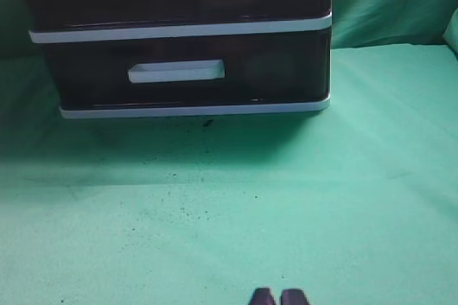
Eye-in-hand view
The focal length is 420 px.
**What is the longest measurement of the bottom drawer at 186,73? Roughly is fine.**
roughly 0.32 metres

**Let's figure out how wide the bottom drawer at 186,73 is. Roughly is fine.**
roughly 0.09 metres

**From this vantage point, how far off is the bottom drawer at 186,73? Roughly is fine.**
roughly 0.45 metres

